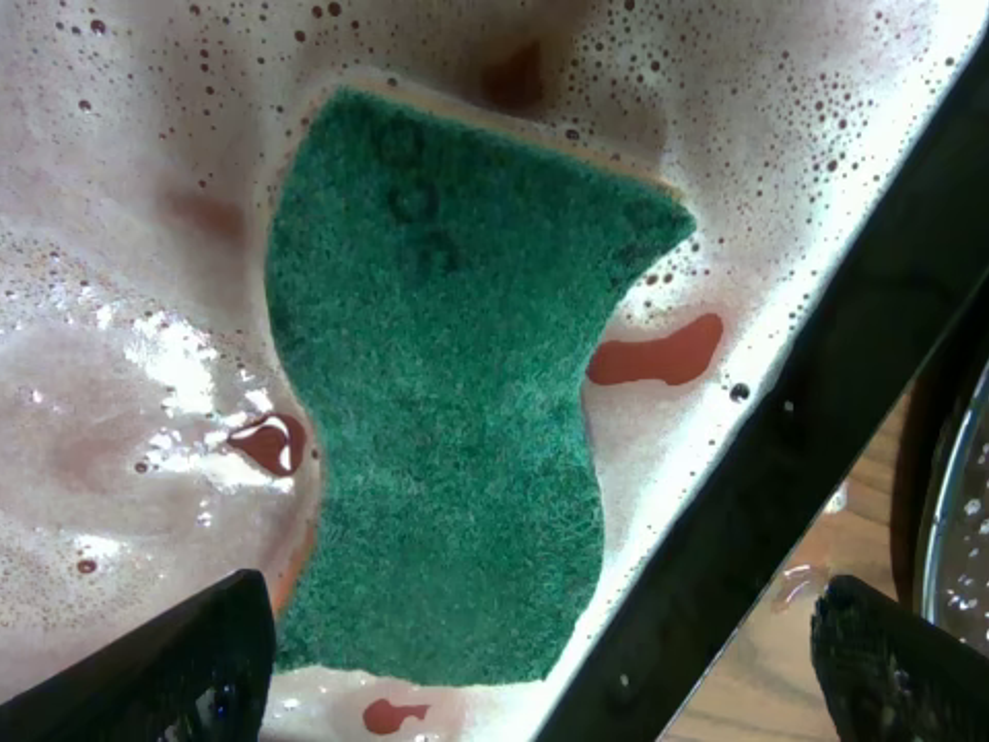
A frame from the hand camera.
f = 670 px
Prompt: Is the green sponge at <437, 392> at a distance of less than 0.06 m from the tips of the gripper fingers?
Response: yes

